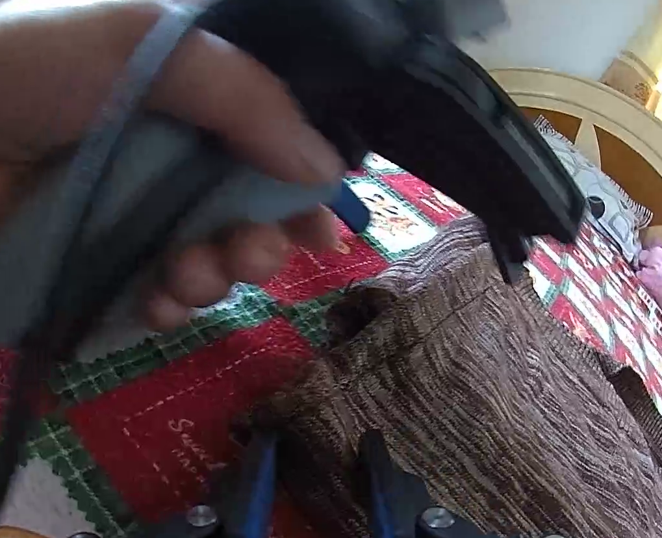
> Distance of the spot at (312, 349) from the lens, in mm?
Its depth is about 151 mm.
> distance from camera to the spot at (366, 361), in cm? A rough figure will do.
Close to 13 cm.
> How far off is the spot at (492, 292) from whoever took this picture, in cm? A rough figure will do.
The depth is 22 cm.
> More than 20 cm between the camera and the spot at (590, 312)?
Yes
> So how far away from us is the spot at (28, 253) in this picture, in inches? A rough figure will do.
The camera is 3 in from the spot at (28, 253).
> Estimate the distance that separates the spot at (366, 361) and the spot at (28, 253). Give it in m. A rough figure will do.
About 0.11 m apart.
